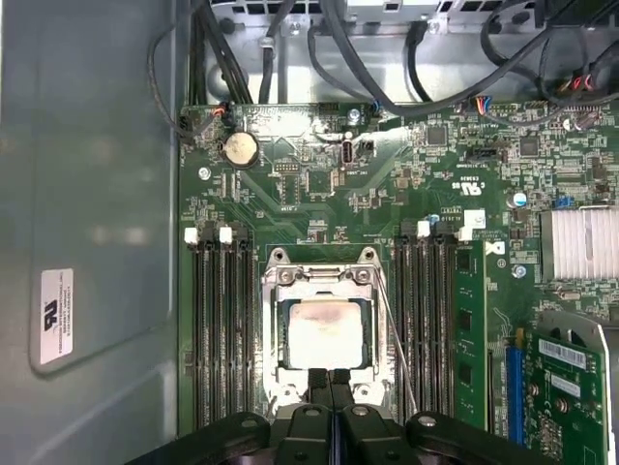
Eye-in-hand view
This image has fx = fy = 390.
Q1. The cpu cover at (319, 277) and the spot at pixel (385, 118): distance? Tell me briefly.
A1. Close to 0.108 meters.

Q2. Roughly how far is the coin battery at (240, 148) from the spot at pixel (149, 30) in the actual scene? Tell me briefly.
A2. Best guess: 0.079 meters.

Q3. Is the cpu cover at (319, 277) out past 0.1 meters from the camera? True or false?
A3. true

